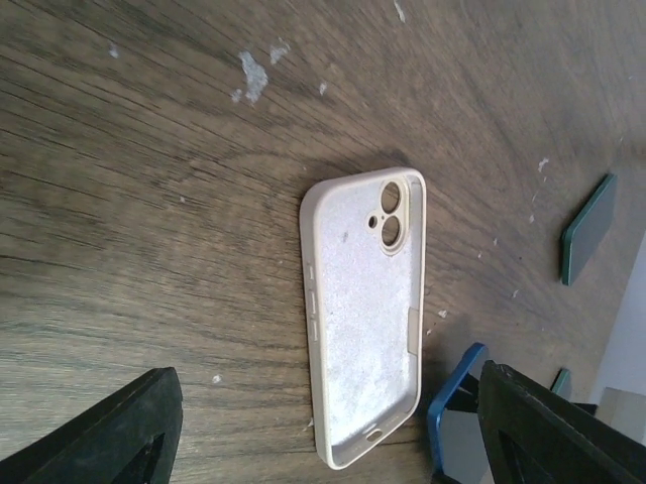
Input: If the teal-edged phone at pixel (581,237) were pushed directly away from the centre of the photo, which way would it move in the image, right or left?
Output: Right
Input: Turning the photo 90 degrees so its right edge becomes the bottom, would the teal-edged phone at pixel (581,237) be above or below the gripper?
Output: Below
